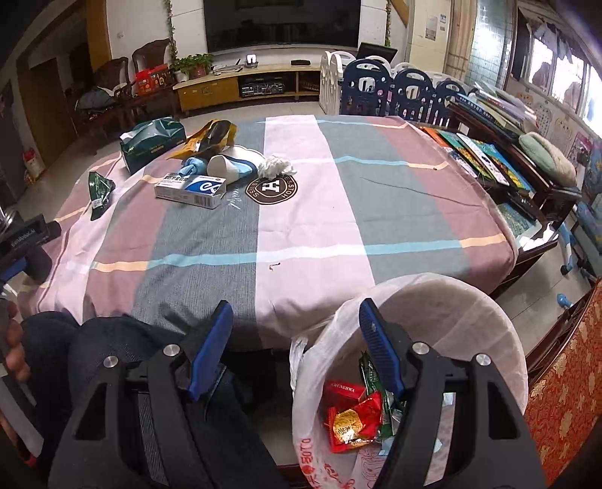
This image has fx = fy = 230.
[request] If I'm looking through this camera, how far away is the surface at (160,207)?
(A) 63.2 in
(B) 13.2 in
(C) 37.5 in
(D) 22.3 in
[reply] (B) 13.2 in
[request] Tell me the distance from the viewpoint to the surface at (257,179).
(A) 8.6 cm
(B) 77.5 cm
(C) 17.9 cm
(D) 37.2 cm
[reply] (D) 37.2 cm
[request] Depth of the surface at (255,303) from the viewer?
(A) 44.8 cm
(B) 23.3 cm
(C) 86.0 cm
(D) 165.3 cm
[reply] (B) 23.3 cm
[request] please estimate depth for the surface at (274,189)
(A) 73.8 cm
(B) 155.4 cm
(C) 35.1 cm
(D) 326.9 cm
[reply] (C) 35.1 cm
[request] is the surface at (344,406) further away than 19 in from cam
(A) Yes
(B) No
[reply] (B) No
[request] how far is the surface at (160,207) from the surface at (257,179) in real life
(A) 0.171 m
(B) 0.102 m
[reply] (A) 0.171 m
